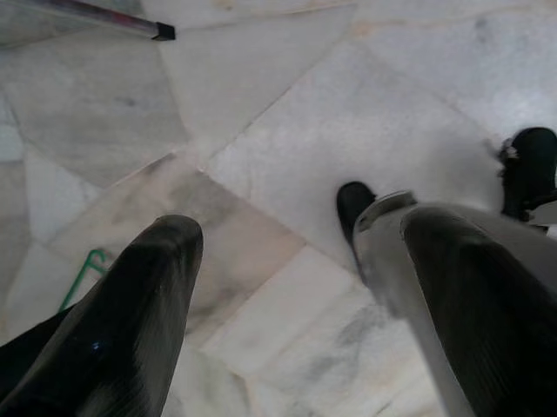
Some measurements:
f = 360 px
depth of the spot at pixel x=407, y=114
582 millimeters.

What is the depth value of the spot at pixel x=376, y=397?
677 millimeters.

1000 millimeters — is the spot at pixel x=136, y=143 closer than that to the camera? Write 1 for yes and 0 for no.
1

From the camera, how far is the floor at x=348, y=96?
587 millimeters.

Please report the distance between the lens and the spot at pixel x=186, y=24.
595 millimeters.

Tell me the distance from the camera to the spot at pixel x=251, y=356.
685 millimeters.

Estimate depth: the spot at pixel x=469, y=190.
591 millimeters.

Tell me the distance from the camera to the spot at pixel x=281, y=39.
583 millimeters.

